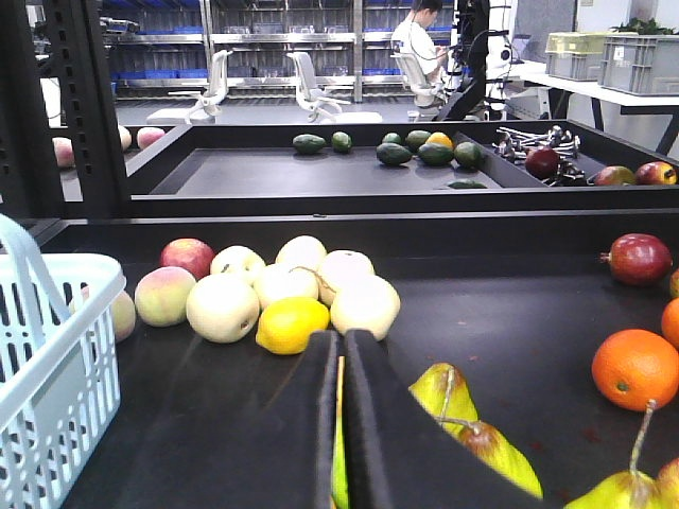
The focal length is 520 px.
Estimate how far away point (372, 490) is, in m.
0.065
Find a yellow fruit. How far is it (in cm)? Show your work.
Position in the image: (291, 318)
Endpoints: (265, 348), (315, 299)
Span in pixels = sqrt((315 - 265)^2 + (348 - 299)^2) = 70 px
Physical span ≈ 8.1 cm
Distance = focal length * physical span / span in pixels = 520 * 8.1 / 70 = 60.2 cm
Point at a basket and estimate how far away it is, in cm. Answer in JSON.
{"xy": [59, 392], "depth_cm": 40.4}
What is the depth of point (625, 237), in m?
0.775
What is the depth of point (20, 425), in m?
0.350
